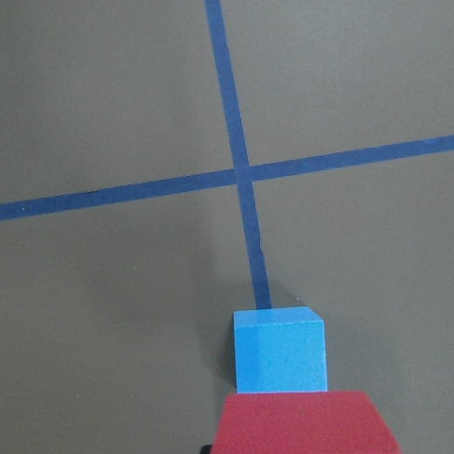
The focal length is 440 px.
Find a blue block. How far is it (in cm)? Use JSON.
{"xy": [279, 342], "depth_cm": 22.7}
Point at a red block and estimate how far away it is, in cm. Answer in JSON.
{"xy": [329, 421], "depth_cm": 13.8}
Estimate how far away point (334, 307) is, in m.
0.282
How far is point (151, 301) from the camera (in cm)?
27.3
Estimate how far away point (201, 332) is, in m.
0.275
